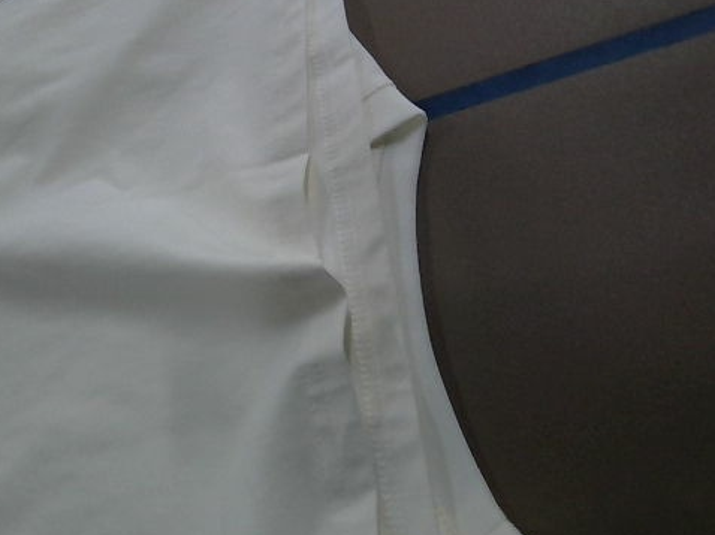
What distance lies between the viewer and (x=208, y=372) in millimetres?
284

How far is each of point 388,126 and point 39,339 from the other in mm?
188

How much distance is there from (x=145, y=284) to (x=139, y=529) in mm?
101

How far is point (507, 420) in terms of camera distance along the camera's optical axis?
243 millimetres

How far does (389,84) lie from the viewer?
28.4cm

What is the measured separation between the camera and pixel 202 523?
0.884 feet

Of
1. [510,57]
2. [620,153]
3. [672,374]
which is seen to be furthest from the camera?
[510,57]

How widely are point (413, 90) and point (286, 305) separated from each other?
0.336 feet

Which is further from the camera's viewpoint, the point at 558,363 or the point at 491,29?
the point at 491,29

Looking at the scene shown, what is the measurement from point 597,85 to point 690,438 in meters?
0.126

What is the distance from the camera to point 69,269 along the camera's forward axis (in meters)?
0.318

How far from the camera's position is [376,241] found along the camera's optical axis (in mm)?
270

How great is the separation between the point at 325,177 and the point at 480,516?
0.140 metres

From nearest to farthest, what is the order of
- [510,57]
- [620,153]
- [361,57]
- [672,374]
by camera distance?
[672,374]
[620,153]
[510,57]
[361,57]

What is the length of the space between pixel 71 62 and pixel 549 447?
0.299m

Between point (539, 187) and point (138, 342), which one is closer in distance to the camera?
point (539, 187)

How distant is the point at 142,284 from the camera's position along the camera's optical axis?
0.302 m

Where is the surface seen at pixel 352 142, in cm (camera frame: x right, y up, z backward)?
(-0.2, 5.1, -28.1)

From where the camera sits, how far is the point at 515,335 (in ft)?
0.814

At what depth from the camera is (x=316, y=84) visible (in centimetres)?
29.6

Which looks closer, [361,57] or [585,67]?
[585,67]

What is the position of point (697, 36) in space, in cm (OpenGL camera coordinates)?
(12.1, 8.2, -24.8)

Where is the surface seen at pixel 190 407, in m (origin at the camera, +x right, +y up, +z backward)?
(-0.068, -0.057, -0.283)
